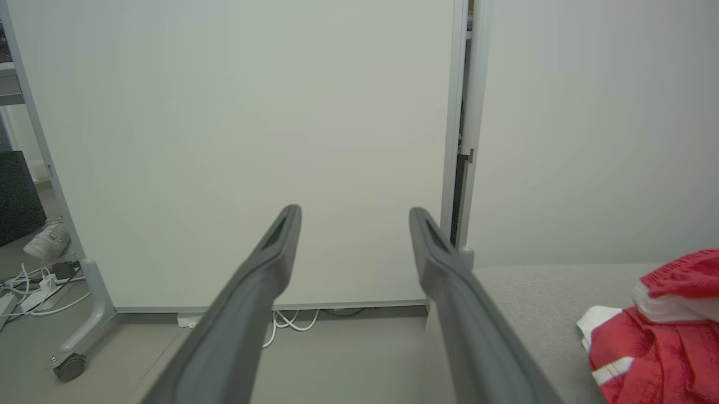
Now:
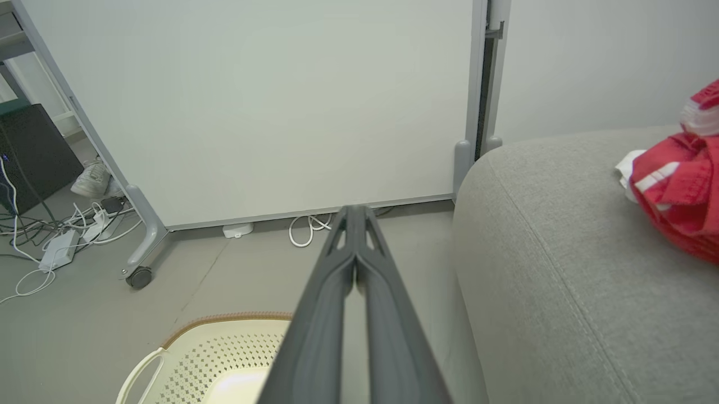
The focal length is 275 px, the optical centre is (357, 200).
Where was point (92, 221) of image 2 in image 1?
[36, 287]
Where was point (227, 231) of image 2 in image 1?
[181, 319]
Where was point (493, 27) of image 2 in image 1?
[464, 152]
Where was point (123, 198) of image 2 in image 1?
[78, 265]
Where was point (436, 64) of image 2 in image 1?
[412, 179]
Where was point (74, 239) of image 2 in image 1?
[10, 306]
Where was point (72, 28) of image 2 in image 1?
[69, 107]
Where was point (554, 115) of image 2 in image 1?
[520, 232]
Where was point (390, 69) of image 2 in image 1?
[369, 179]
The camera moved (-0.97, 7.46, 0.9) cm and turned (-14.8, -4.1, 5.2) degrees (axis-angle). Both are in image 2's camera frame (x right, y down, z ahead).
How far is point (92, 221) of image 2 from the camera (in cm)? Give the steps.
Match in image 1: (36, 287)
Lens distortion: too large to triangulate
Depth ≈ 108.5 cm
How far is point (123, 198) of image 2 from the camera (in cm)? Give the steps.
Match in image 1: (78, 265)
Lens distortion: too large to triangulate
Depth ≈ 121.0 cm
